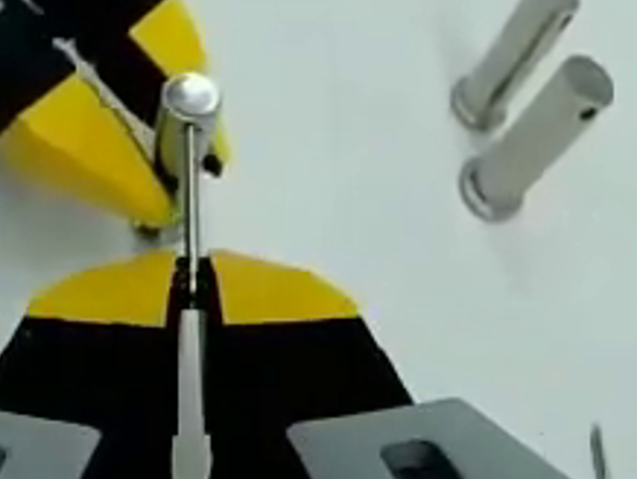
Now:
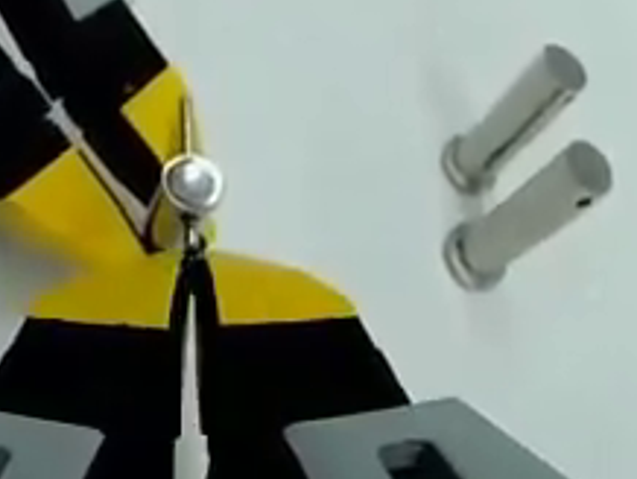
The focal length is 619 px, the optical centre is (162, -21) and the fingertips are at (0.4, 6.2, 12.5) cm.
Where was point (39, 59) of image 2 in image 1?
out of view
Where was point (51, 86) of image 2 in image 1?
[58, 19]
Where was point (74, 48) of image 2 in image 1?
out of view
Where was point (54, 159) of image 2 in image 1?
[61, 81]
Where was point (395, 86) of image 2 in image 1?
[398, 39]
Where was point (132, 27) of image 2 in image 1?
out of view
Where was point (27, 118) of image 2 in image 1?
[36, 43]
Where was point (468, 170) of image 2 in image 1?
[477, 107]
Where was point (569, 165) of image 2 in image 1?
[568, 79]
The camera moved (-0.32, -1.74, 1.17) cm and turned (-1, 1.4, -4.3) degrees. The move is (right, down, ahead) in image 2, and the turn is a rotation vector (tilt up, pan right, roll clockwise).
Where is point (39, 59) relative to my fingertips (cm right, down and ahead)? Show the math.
In image 1: out of view, so can't triangulate
Estimated depth ~ 15.7 cm
Right of the camera = (x - centre x) * depth / focal length = (39 - 162) * 15.7 / 619 = -3.1 cm
Down from the camera = (y - centre y) * depth / focal length = (59 - (-21)) * 15.7 / 619 = 2.0 cm
Offset = (right, down, depth) - fingertips = (-3.1, 2.0, 15.7) - (0.4, 6.2, 12.5) = (-3.5, -4.2, 3.2) cm
Would the fingertips close on that exact spot? no
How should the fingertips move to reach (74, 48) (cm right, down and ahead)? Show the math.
In image 1: out of view, so can't triangulate
Estimated depth ~ 14.8 cm
Right of the camera = (x - centre x) * depth / focal length = (74 - 162) * 14.8 / 619 = -2.1 cm
Down from the camera = (y - centre y) * depth / focal length = (48 - (-21)) * 14.8 / 619 = 1.6 cm
Offset = (right, down, depth) - fingertips = (-2.1, 1.6, 14.8) - (0.4, 6.2, 12.5) = (-2.5, -4.6, 2.3) cm
Would the fingertips close on that exact spot? no
